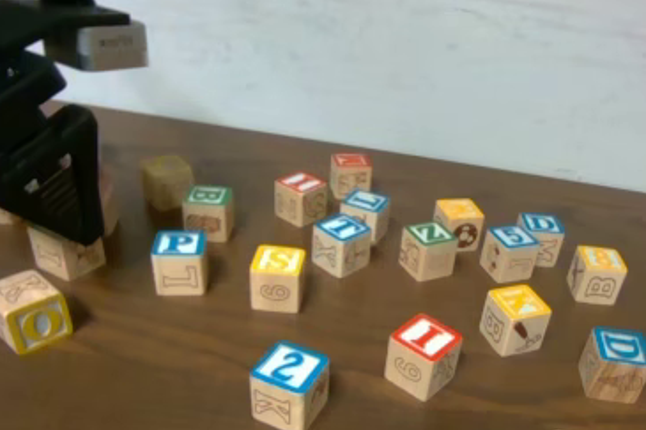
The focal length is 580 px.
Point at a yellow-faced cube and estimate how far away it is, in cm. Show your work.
Position in the image: (280, 261)
Edge pixels: (275, 310), (278, 246)
Apparent span = sqrt((278 - 275)^2 + (310 - 246)^2) = 64 px
Actual span: about 4.0 cm
Distance from the camera = focal length * actual span / apparent span = 580 * 4.0 / 64 = 36.2 cm
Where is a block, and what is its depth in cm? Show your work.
Position in the image: (425, 342)
Edge pixels: (403, 388), (441, 322)
Apparent span = sqrt((441 - 403)^2 + (388 - 322)^2) = 76 px
Actual span: about 4.2 cm
Distance from the camera = focal length * actual span / apparent span = 580 * 4.2 / 76 = 32.1 cm
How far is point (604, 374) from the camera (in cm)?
32.5
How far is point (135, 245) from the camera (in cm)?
40.3
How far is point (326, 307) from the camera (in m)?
0.38
